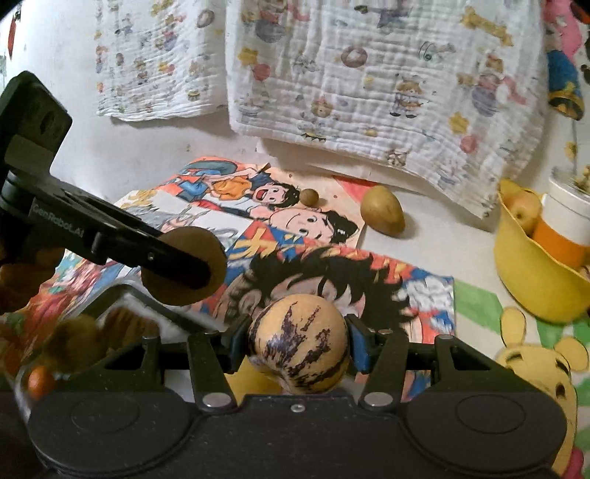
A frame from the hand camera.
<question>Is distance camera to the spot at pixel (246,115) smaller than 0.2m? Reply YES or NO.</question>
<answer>NO.</answer>
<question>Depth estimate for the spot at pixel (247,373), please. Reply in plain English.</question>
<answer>0.160m, roughly.</answer>
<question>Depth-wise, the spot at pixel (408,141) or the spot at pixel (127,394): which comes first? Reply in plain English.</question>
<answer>It looks like the spot at pixel (127,394) is nearer.</answer>
